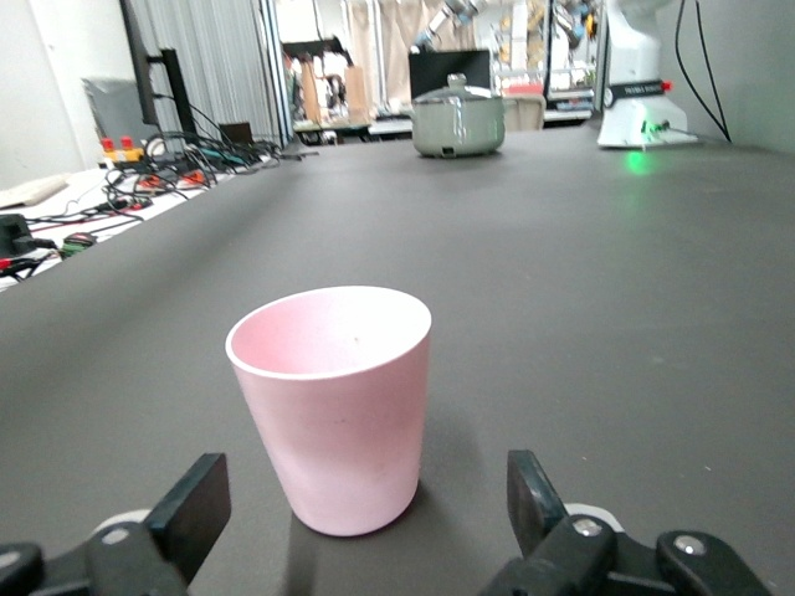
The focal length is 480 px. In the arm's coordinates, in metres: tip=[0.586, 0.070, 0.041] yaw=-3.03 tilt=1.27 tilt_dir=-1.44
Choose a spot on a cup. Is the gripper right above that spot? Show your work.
Cup: at (331, 405)
Where the gripper would land: (371, 484)
Offset right in the picture ≈ -0.009 m
Offset up in the picture ≈ 0.001 m
Picture right, in the arm's axes = (cos(yaw), sin(yaw)) = (cos(-3.03), sin(-3.03)) = (-0.994, -0.111)
Picture up, in the arm's axes = (-sin(yaw), cos(yaw)) = (0.111, -0.994)
Move = offset right × picture right + offset up × picture up = -0.009 × (-0.994, -0.111) + 0.001 × (0.111, -0.994) = (0.009, 0.000) m
Target = tip + move = (0.586, 0.070) + (0.009, 0.000) = (0.595, 0.070) m
Length of the move = √(0.009² + 0.000²) = 0.009 m
Lined up (within 0.02 m)? 0.009 < 0.02, so yes
